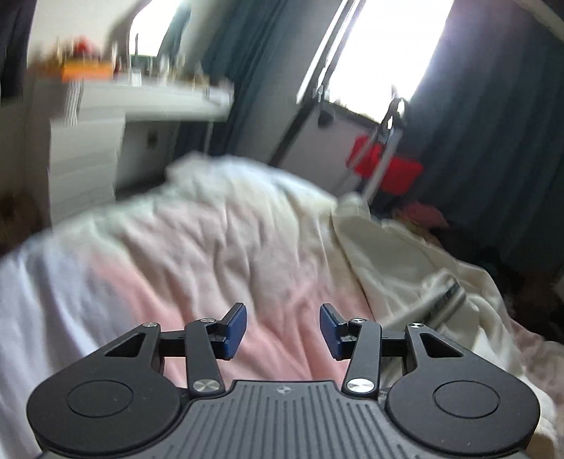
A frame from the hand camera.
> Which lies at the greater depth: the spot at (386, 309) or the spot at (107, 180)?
the spot at (107, 180)
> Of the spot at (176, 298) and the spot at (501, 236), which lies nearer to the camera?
the spot at (176, 298)
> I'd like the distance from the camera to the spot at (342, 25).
1.36 metres
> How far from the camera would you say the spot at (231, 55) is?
1.56 metres
